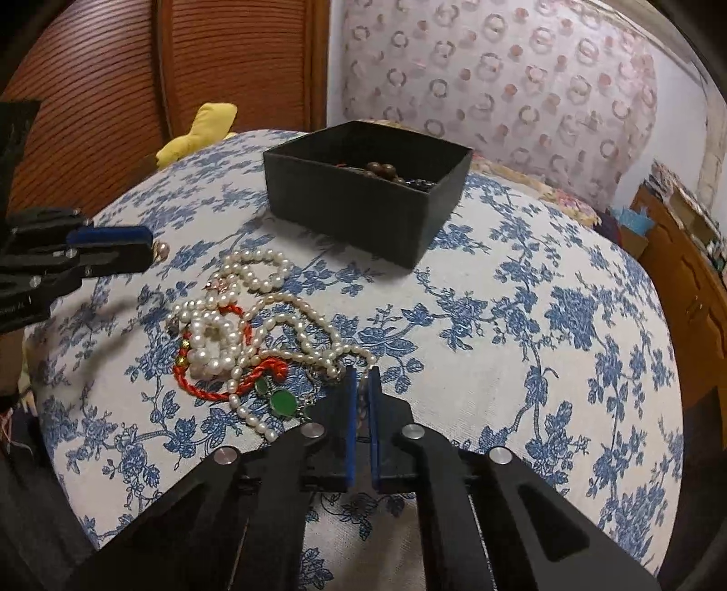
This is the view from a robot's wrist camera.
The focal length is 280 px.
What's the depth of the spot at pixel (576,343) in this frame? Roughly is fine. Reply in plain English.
Roughly 15 cm.

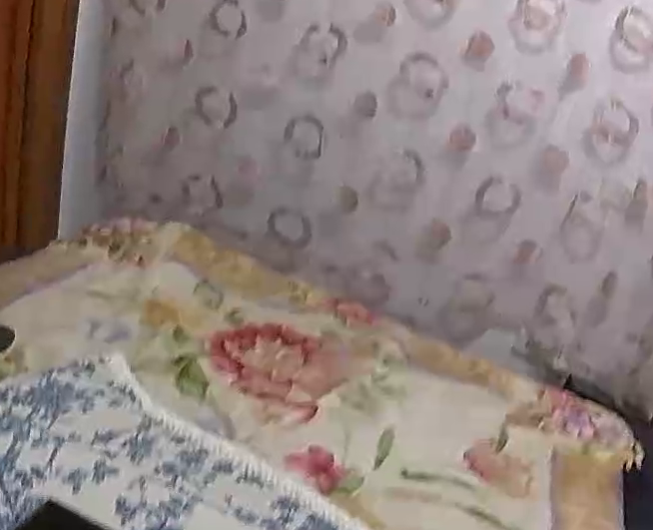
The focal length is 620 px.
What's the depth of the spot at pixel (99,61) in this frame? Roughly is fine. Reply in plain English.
Roughly 210 cm.

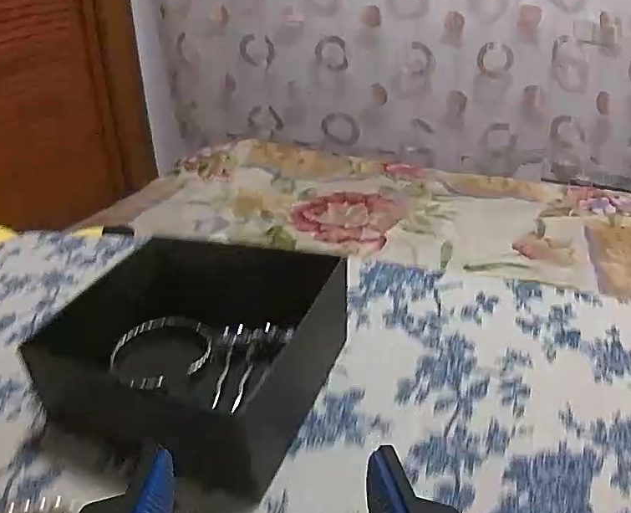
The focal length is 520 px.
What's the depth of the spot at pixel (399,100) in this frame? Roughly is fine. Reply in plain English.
Roughly 202 cm.

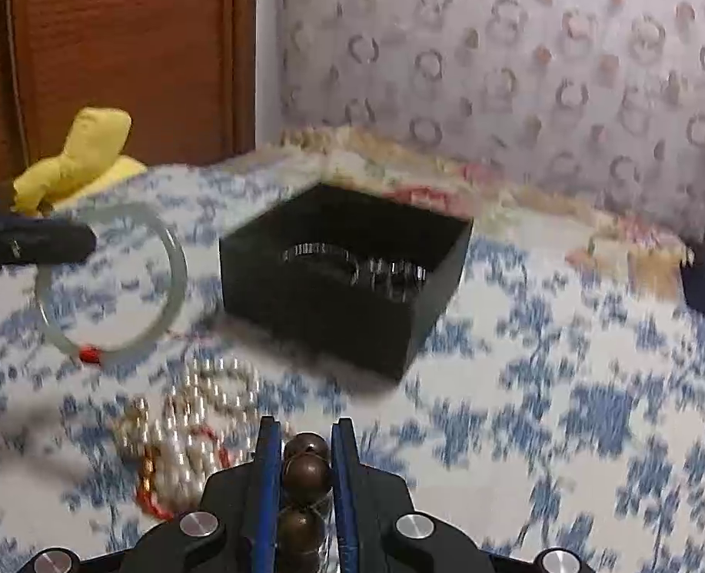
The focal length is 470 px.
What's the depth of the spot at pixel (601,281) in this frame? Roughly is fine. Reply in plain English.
Roughly 39 cm.

